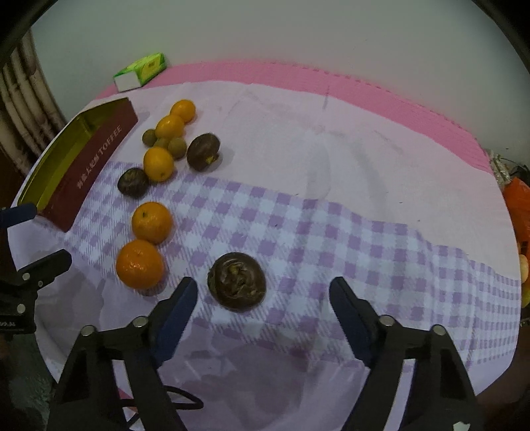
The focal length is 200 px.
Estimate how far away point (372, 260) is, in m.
0.163
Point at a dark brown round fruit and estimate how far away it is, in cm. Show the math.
Location: (236, 278)
Edge pixels: (223, 255), (250, 308)
Apparent size = sqrt((250 - 223)^2 + (308 - 255)^2) = 59 px
Actual size ≈ 4.3 cm
Depth = focal length * actual size / apparent size = 200 * 4.3 / 59 = 14.6 cm
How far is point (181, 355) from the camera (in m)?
0.127
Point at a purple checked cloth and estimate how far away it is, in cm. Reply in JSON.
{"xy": [304, 243], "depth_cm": 16.9}
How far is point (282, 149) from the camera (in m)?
0.227
